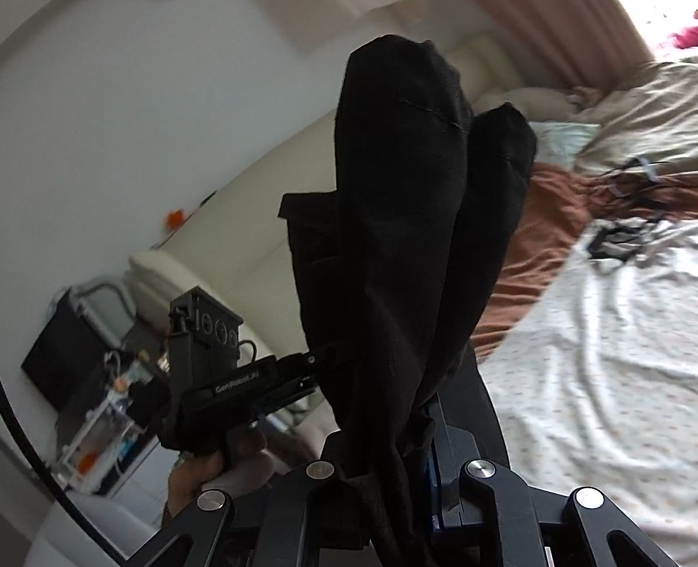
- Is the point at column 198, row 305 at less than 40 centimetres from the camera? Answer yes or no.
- Yes.
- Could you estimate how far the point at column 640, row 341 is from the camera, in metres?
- 0.422 metres.
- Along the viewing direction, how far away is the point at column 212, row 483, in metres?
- 0.244 metres.
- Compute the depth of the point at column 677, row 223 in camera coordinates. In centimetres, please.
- 51.3 centimetres.
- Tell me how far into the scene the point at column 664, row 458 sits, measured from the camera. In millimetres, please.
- 259 millimetres.
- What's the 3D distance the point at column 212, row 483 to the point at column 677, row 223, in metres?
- 0.908 metres.
